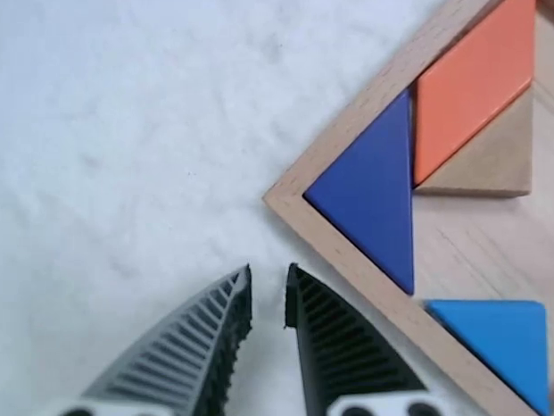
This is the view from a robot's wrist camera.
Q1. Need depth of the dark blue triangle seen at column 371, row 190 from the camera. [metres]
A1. It's about 0.129 m away.

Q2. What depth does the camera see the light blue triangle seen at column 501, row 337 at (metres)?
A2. I'd say 0.123 m.

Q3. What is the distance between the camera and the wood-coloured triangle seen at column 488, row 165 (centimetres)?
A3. Depth: 12.4 cm.

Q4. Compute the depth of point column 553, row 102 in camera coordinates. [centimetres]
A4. The depth is 12.9 cm.

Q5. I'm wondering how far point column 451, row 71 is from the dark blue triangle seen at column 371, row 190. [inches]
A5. 1.7 in

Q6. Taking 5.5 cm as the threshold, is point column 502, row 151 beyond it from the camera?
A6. Yes

